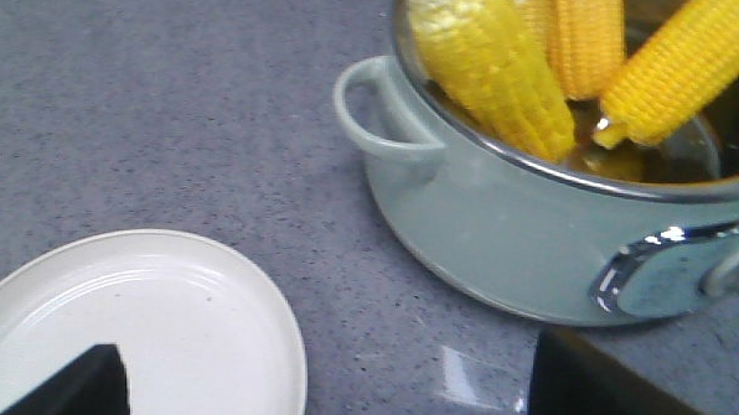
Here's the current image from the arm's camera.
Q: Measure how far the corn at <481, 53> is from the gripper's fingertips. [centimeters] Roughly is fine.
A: 19 centimetres
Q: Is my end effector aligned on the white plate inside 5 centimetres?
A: no
